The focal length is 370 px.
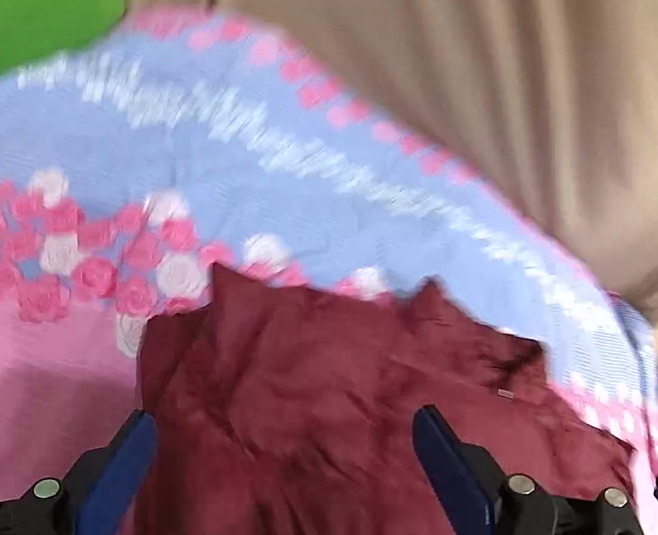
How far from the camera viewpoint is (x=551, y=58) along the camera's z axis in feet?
1.158

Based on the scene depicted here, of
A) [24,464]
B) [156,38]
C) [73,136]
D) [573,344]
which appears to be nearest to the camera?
[24,464]

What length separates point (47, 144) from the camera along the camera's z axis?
234 millimetres

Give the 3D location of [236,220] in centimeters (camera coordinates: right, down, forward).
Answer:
(-7.3, -3.8, 29.1)

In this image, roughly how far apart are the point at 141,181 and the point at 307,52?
29.0cm

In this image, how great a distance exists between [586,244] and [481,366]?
0.427 m

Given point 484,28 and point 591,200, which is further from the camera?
point 591,200

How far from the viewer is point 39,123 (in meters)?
0.238

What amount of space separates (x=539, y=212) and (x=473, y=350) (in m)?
0.349

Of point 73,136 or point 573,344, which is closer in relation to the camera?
point 73,136

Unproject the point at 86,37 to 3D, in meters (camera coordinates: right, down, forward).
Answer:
(-0.249, -0.264, 0.284)

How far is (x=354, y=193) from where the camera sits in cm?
37.9

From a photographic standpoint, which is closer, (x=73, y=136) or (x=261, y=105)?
(x=73, y=136)

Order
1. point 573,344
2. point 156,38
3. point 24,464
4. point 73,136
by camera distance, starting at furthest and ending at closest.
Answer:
point 573,344 > point 156,38 > point 73,136 > point 24,464

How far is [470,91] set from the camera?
42.3 centimetres

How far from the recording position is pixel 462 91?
42.7cm

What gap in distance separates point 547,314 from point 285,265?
14.41 inches

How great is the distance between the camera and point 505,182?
0.516 m

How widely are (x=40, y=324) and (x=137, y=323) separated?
0.201 ft

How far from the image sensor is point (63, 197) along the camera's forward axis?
0.222m

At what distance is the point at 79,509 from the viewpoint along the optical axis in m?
0.053

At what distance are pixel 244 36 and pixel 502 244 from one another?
0.414m

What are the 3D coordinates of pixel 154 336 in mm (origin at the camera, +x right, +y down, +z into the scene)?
(-98, 38, 190)
